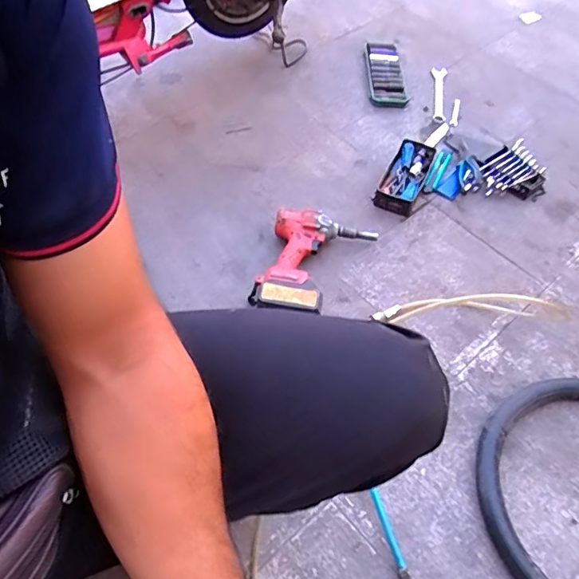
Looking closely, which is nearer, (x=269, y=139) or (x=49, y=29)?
(x=49, y=29)

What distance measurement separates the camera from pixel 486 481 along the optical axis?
30.02 inches

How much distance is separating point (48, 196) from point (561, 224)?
111.0cm

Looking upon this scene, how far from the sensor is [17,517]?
331 mm

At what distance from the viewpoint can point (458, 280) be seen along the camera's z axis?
3.259ft

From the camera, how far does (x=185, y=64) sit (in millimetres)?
1294

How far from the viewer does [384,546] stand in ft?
2.34

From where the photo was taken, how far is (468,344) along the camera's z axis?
91.6 centimetres

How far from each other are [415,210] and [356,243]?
18.1 centimetres

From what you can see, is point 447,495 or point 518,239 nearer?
point 447,495

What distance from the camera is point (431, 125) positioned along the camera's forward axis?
4.128 feet

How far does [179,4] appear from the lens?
48.63 inches

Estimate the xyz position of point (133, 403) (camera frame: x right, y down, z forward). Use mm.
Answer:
(-110, 80, 350)

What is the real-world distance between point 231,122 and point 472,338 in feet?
2.54

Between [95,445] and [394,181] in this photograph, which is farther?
[394,181]

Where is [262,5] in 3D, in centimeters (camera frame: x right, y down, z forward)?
(-6.7, -71.3, 125.4)

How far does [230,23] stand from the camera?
1.29m

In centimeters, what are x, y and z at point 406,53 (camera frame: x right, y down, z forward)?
(33.9, -68.6, 144.6)

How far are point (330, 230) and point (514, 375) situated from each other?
0.43 meters

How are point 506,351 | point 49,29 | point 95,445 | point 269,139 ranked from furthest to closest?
point 269,139, point 506,351, point 95,445, point 49,29

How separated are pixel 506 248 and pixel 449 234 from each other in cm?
11.7

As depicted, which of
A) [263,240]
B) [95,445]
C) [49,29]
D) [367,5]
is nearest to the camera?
[49,29]

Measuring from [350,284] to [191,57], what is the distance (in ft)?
2.55
